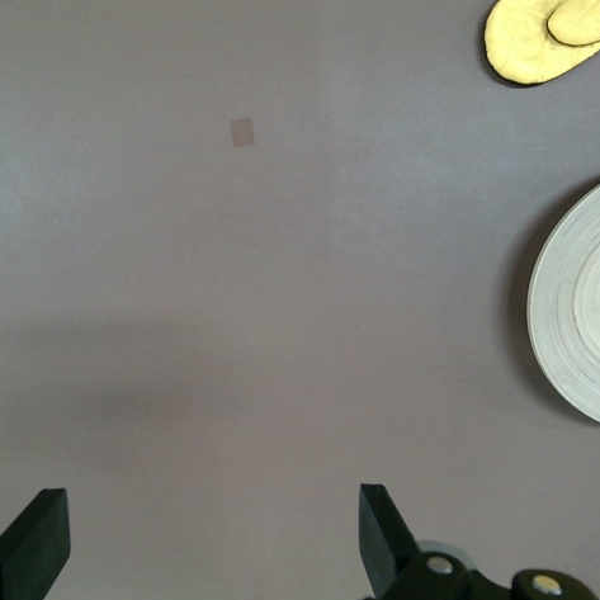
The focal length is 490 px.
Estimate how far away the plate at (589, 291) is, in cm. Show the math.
Actual span ≈ 24.5 cm
Opposite edges: (588, 193), (588, 415)
Apparent span = 415 - 193 = 222 px
Distance from the camera = focal length · actual span / apparent span = 490 · 24.5 / 222 = 54.1 cm
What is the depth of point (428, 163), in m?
0.538
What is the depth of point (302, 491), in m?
0.610
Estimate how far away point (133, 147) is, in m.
0.555
